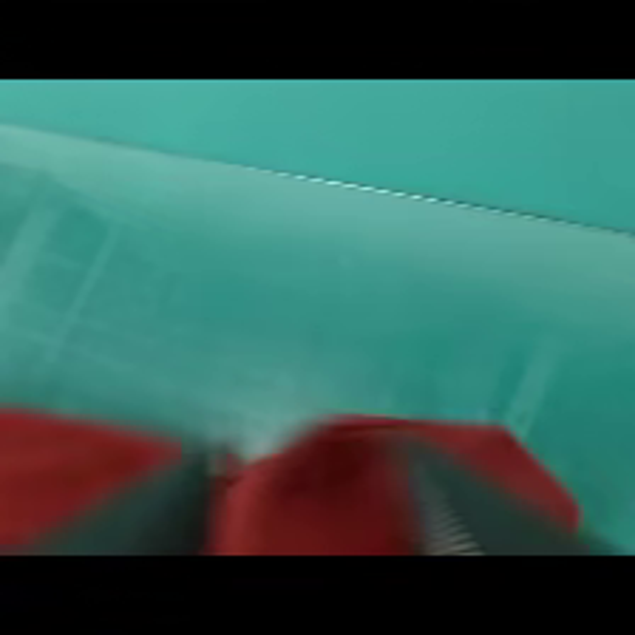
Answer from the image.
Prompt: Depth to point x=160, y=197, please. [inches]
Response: About 24.0 in.

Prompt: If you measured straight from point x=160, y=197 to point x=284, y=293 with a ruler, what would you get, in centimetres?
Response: About 16.7 cm.

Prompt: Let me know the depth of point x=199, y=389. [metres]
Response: About 0.523 m.

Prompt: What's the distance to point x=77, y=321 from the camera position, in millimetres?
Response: About 582 mm.

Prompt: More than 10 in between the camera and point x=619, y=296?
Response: Yes.

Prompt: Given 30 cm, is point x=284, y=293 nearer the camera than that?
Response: No.

